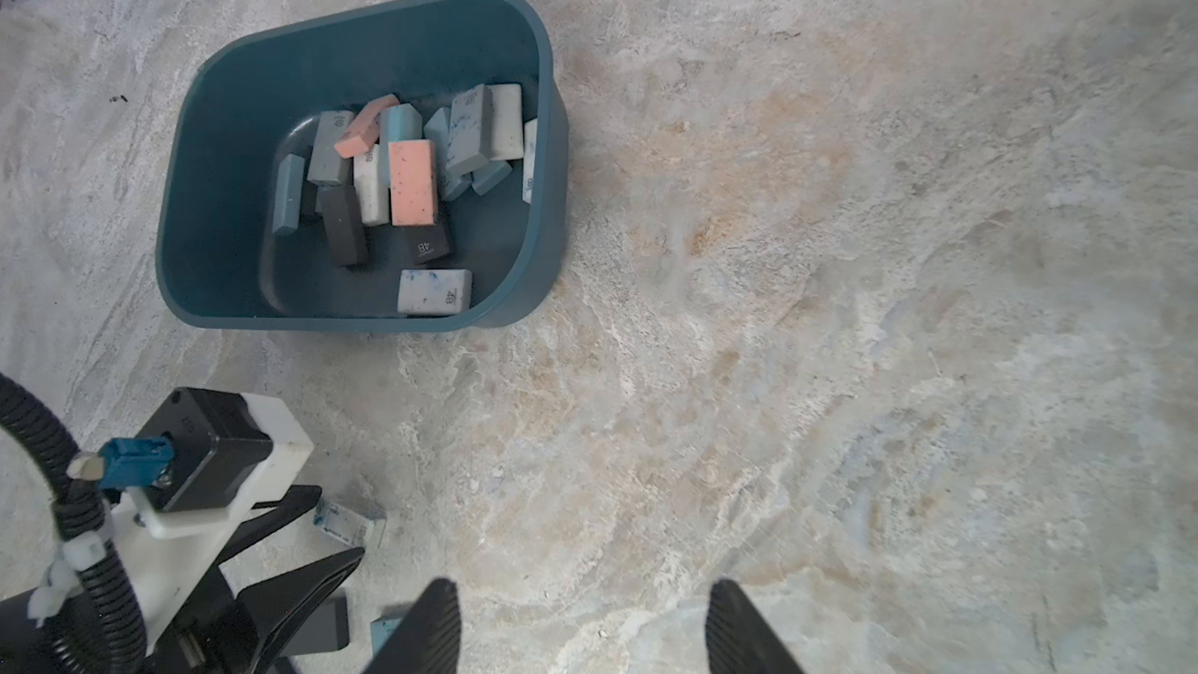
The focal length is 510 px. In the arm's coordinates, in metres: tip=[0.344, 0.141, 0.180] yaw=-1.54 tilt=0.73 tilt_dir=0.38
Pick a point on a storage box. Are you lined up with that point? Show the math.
Storage box: at (364, 48)
Where the gripper would land if lowered vertically: (690, 504)
Offset right in the image ≈ -0.172 m
Offset up in the image ≈ 0.234 m
Image right, in the arm's axes = (cos(yaw), sin(yaw)) = (cos(-1.54), sin(-1.54)) = (0.031, -1.000)
Image up, in the arm's axes = (-sin(yaw), cos(yaw)) = (1.000, 0.031)
Move = offset right × image right + offset up × image up = -0.172 × (0.031, -1.000) + 0.234 × (1.000, 0.031) = (0.229, 0.179) m
New position = tip + move = (0.344, 0.141) + (0.229, 0.179) = (0.573, 0.320) m
Length of the move = √(0.229² + 0.179²) = 0.291 m
Lined up (within 0.02 m)? 0.291 ≥ 0.02, so no
